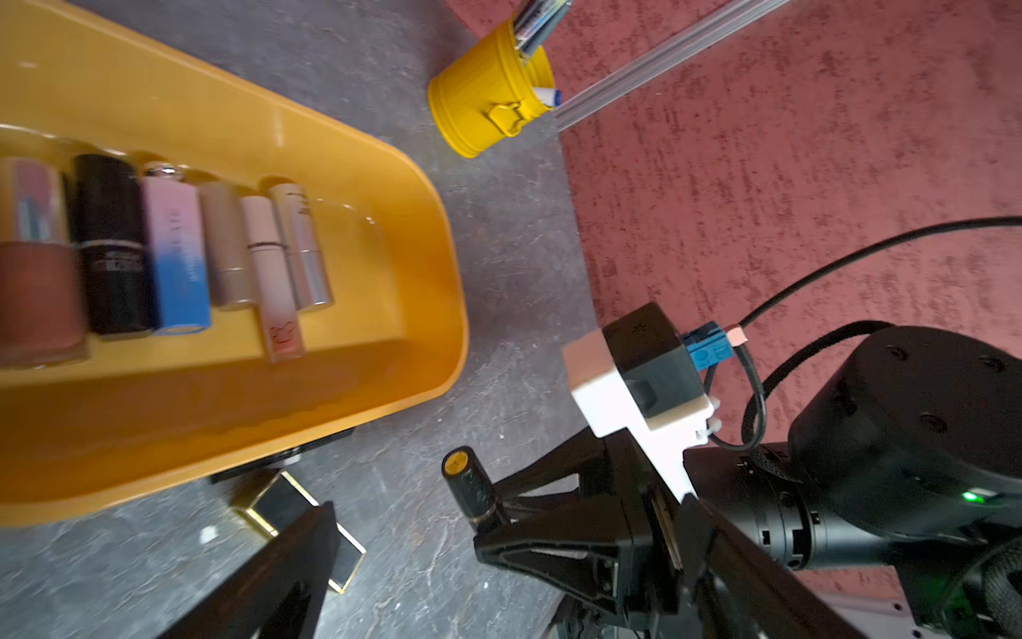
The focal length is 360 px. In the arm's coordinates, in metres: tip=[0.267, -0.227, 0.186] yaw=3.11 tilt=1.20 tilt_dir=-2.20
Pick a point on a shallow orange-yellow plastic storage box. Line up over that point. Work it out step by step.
Shallow orange-yellow plastic storage box: pixel (122, 424)
Where the gripper would land: (240, 504)
Error right in the picture ~ -0.051 m
Error up in the picture ~ 0.031 m
Picture right, in the arm's axes = (cos(yaw), sin(yaw)) = (cos(3.11), sin(3.11)) = (-1.000, 0.032)
Picture up, in the arm's axes = (-sin(yaw), cos(yaw)) = (-0.032, -1.000)
Move = error right * picture right + error up * picture up = -0.051 * (-1.000, 0.032) + 0.031 * (-0.032, -1.000) = (0.050, -0.033) m
New position = tip + move = (0.267, -0.227) + (0.050, -0.033) = (0.317, -0.260) m
Distance to move = sqrt(0.050**2 + (-0.033)**2) = 0.060 m
Already lined up (within 0.02 m)? 0.060 >= 0.02, so no
